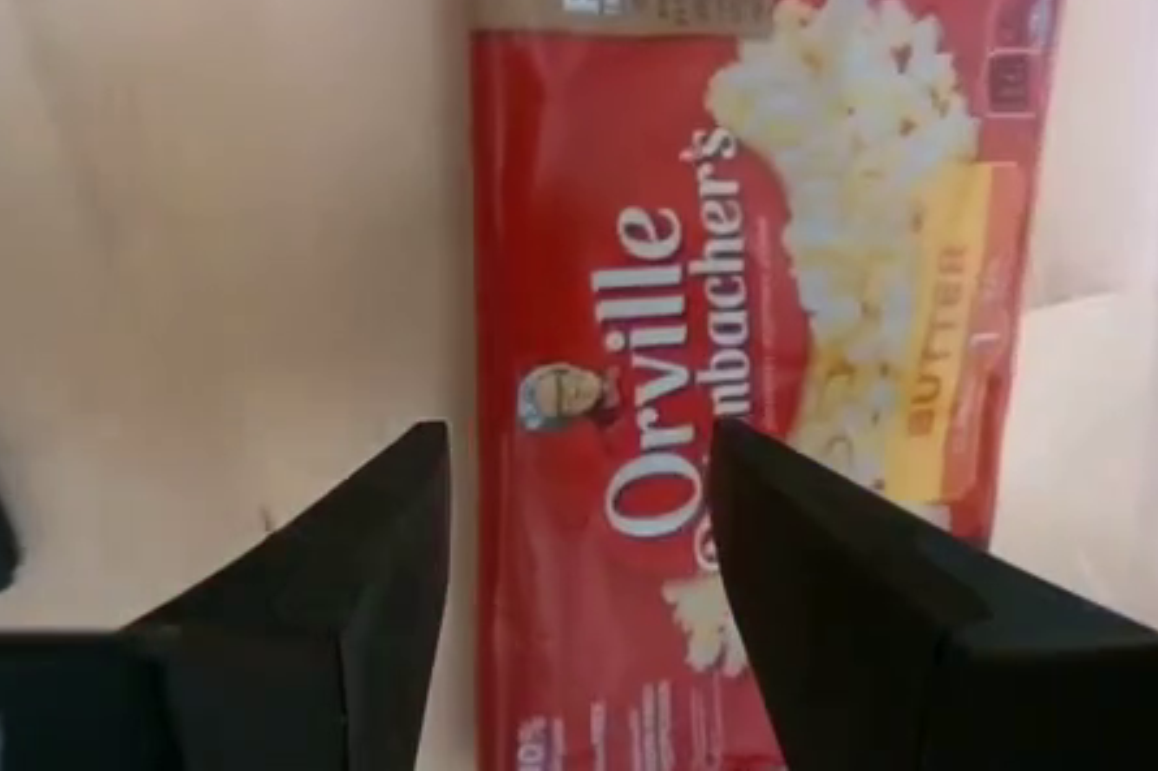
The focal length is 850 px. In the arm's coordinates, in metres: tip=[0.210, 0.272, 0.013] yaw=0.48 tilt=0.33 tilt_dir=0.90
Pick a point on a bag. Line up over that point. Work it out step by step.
Bag: pixel (766, 1)
Going straight down, the gripper lands at: (573, 426)
Offset right in the image ≈ 0.028 m
Offset up in the image ≈ 0.056 m
Image right, in the arm's axes = (cos(yaw), sin(yaw)) = (cos(0.48), sin(0.48)) = (0.887, 0.462)
Image up, in the arm's axes = (-sin(yaw), cos(yaw)) = (-0.462, 0.887)
Move = offset right × image right + offset up × image up = 0.028 × (0.887, 0.462) + 0.056 × (-0.462, 0.887) = (-0.001, 0.063) m
New position = tip + move = (0.210, 0.272) + (-0.001, 0.063) = (0.209, 0.335) m
Distance to move = √((-0.001)² + 0.063²) = 0.063 m
Lined up before the move (within 0.02 m)? 0.063 ≥ 0.02, so no
